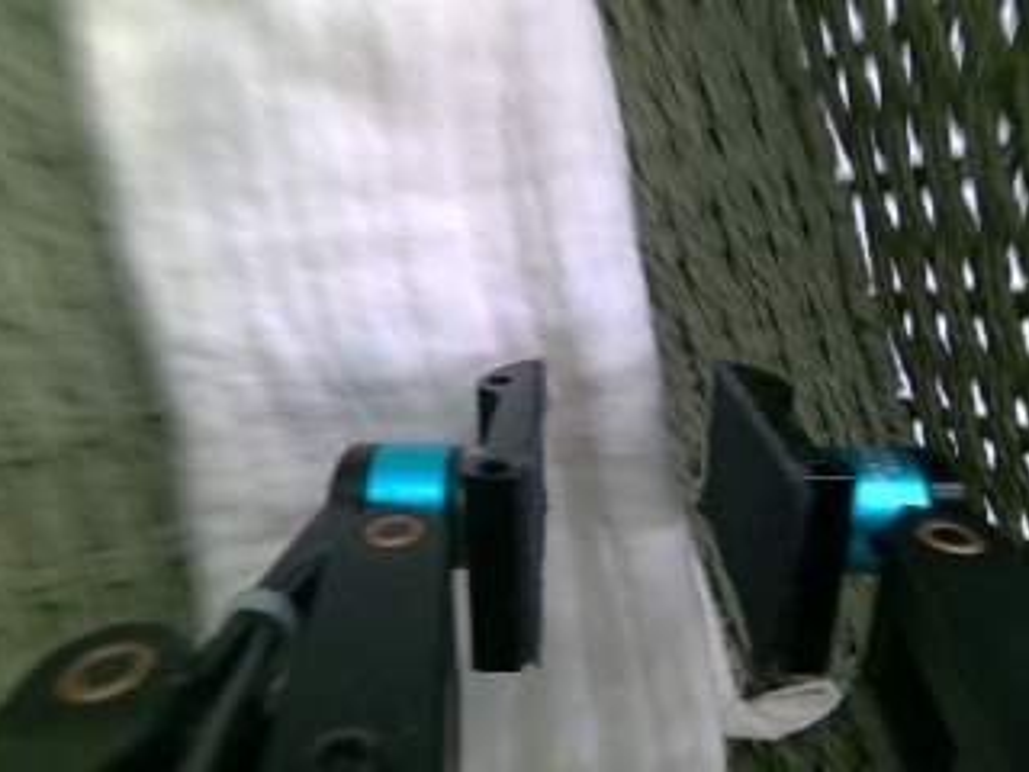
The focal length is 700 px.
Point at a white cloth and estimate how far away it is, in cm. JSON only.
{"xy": [368, 162], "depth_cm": 13.0}
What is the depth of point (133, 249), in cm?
11.7
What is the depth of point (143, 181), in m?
0.12
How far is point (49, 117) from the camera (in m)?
0.11
